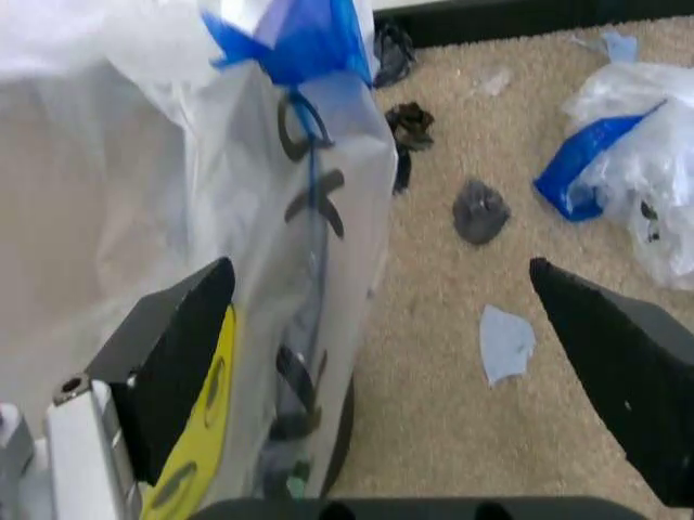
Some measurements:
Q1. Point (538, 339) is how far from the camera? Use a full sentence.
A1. In this image, the depth of point (538, 339) is roughly 13.9 in.

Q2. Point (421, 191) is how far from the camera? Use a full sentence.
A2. In this image, the depth of point (421, 191) is roughly 16.8 in.

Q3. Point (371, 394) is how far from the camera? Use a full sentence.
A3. In this image, the depth of point (371, 394) is roughly 14.3 in.

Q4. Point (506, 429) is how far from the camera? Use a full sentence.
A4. In this image, the depth of point (506, 429) is roughly 13.1 in.

